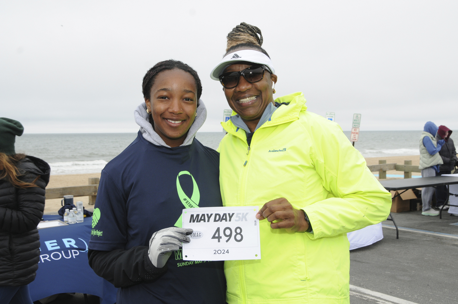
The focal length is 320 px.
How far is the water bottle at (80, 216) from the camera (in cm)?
429.7
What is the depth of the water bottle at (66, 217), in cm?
426.8
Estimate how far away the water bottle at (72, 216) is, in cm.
422.3
